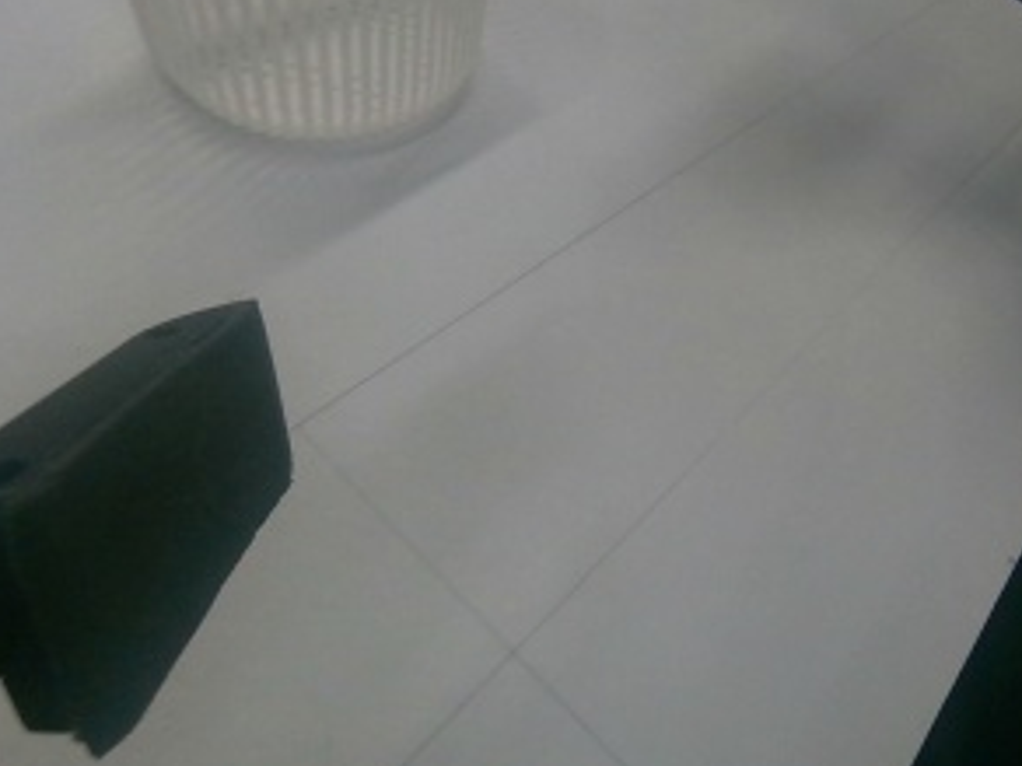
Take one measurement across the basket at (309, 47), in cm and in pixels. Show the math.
Real size: about 11.2 cm
Edges: (155, 61), (474, 61)
Size in pixels = 474 - 155 = 319 px
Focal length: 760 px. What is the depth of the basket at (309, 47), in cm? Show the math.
Depth = focal length * real size / size in pixels = 760 * 11.2 / 319 = 26.7 cm
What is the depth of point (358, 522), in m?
0.22
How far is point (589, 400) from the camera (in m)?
0.26
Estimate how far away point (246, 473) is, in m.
0.08
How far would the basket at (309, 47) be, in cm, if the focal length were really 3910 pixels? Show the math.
Depth = focal length * real size / size in pixels = 3910 * 11.2 / 319 = 137.3 cm
